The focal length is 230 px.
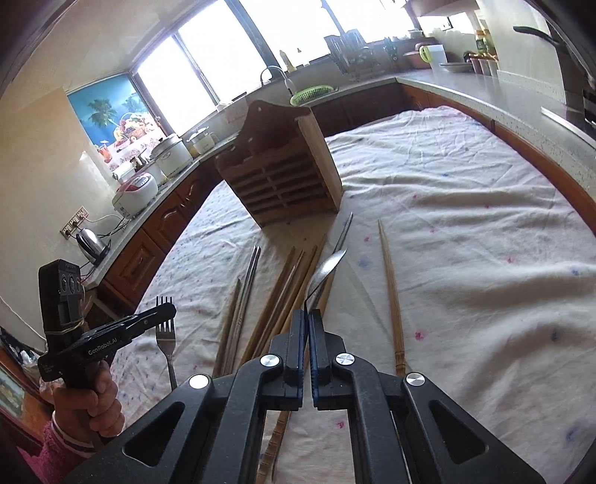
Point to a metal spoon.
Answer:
(328, 269)

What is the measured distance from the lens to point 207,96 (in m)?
1.690

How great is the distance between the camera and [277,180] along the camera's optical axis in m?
0.299

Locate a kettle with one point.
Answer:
(91, 242)

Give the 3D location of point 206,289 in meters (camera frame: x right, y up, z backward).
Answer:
(-0.144, -0.051, -0.323)

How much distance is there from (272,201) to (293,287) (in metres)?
0.143

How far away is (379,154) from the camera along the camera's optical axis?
15.08 inches

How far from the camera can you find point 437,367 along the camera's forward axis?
12.8cm

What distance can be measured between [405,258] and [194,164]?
161.6 cm

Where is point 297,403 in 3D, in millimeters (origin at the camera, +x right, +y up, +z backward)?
(-2, -51, -67)

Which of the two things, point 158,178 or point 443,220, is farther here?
point 158,178

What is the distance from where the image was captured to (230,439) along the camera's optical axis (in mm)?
42

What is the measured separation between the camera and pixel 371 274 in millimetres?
216

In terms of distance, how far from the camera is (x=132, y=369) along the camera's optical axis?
0.885 feet

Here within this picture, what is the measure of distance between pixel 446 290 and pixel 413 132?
386 mm

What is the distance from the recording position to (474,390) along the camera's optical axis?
0.332 feet

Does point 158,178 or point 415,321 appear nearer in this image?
point 415,321

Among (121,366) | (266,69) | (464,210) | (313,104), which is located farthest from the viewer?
(266,69)

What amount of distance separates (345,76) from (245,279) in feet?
5.259
